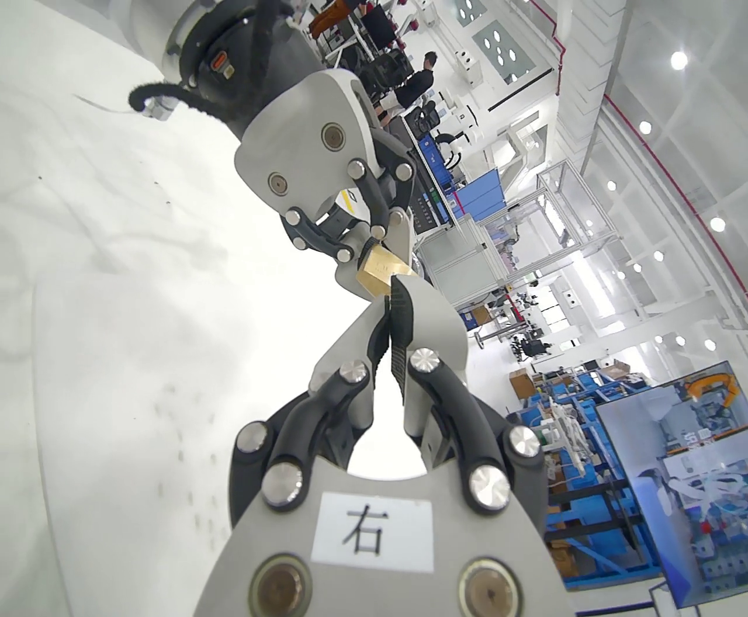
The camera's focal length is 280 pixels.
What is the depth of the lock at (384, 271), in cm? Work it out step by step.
Real size ≈ 2.6 cm
Opposite edges: (369, 292), (397, 256)
Apparent size = sqrt((397 - 369)^2 + (292 - 256)^2) = 46 px
Depth = focal length * real size / apparent size = 280 * 2.6 / 46 = 15.8 cm
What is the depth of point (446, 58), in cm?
584.6
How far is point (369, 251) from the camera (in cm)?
15.4
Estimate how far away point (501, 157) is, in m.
6.414
